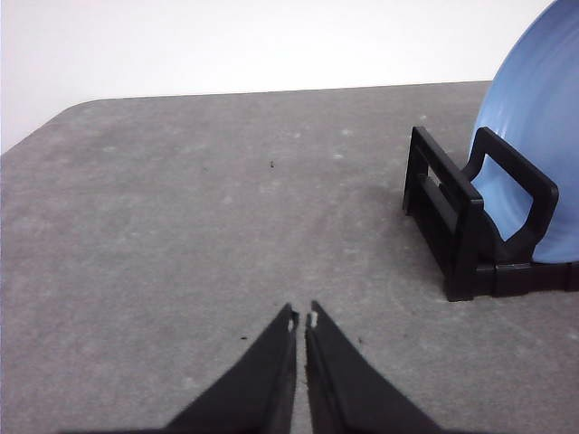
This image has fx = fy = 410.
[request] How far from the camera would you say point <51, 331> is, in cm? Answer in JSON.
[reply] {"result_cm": 27.3}
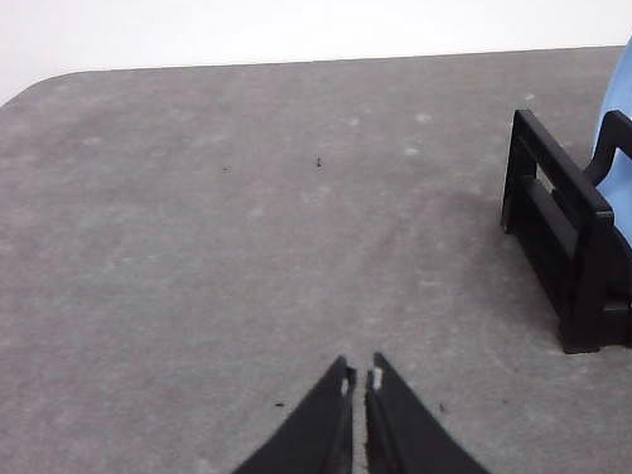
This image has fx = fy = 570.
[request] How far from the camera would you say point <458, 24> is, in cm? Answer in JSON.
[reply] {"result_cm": 66.8}
